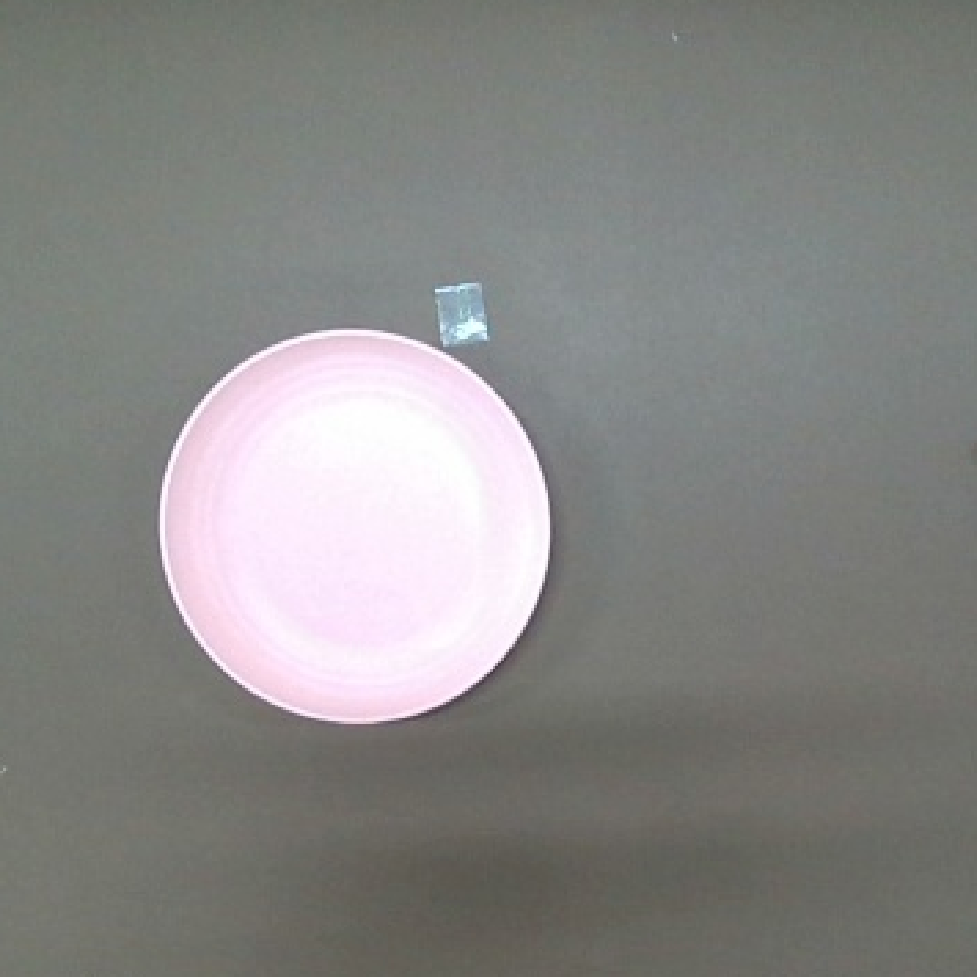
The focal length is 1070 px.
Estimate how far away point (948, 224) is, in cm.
53.4
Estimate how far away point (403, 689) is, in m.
0.553
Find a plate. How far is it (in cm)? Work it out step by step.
Pixel: (350, 499)
Edges: (355, 331), (355, 722)
Size in the image = 722 - 331 = 391 px
Physical size ≈ 19.8 cm
Distance = focal length × physical size / size in the image = 1070 × 19.8 / 391 = 54.2 cm
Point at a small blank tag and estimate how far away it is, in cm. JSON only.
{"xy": [455, 301], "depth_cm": 54.5}
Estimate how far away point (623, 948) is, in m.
0.579
